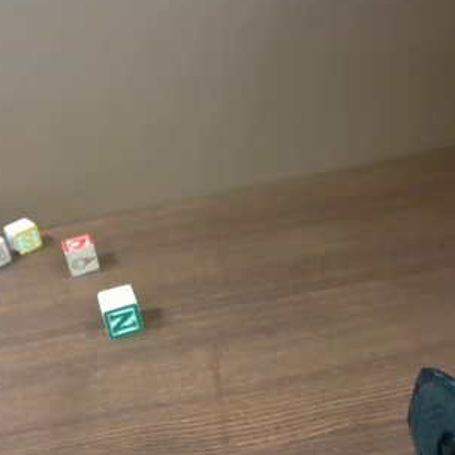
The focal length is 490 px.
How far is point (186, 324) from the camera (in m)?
0.41
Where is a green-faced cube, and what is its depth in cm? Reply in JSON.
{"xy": [115, 298], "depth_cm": 40.8}
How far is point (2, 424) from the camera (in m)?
0.34
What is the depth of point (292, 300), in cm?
41.4
